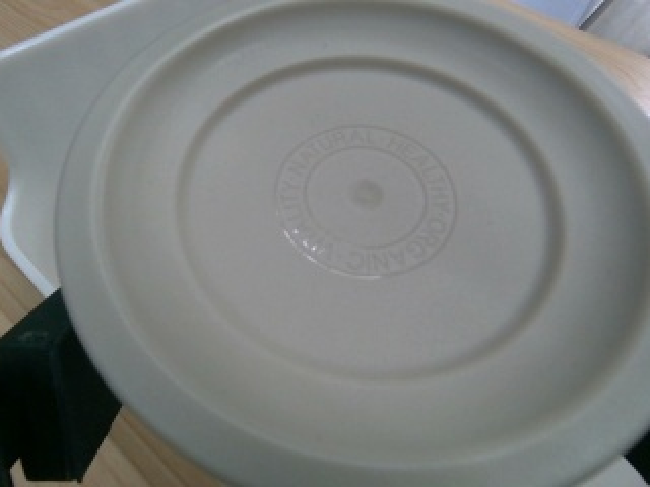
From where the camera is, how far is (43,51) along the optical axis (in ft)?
0.420

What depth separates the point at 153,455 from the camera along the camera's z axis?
0.484 ft

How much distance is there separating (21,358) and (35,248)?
10.0 cm

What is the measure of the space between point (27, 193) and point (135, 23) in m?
0.068

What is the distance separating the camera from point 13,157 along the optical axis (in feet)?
0.440

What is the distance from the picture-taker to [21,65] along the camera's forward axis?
0.125m

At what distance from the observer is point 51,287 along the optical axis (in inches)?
4.90

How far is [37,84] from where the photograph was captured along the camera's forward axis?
0.430 feet

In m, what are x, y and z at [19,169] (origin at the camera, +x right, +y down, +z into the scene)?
(-0.100, -0.024, 0.138)

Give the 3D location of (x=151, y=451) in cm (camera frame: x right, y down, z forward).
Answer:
(-6.0, 7.2, 14.8)

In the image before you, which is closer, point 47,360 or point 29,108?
point 47,360

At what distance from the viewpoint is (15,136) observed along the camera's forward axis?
132mm

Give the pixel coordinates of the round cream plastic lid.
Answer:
(378, 234)

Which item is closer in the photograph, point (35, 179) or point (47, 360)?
point (47, 360)

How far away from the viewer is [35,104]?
133 mm

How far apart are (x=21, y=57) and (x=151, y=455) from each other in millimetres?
133

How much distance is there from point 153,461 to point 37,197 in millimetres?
99
